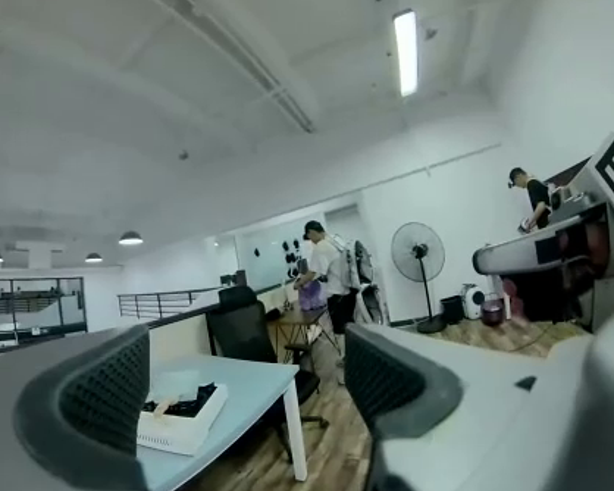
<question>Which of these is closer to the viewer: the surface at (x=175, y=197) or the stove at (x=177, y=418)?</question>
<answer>The stove at (x=177, y=418).</answer>
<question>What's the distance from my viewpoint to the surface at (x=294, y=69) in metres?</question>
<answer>2.22 metres.</answer>
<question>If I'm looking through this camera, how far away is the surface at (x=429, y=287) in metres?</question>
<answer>3.09 metres.</answer>
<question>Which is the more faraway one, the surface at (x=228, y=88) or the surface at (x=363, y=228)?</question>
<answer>The surface at (x=363, y=228).</answer>
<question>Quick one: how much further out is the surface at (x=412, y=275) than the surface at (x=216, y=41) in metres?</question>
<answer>1.54 metres.</answer>
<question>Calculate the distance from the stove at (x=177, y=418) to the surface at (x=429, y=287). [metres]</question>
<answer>3.31 metres.</answer>
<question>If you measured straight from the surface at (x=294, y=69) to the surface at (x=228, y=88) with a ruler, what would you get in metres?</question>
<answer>0.88 metres.</answer>
